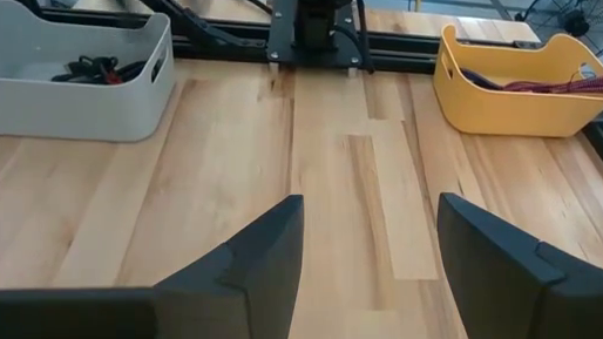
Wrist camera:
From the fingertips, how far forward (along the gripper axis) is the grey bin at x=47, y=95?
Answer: Around 0.239 meters forward.
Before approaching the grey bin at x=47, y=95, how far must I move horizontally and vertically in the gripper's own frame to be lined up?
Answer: It's 0.275 meters to the left and 0.023 meters down.
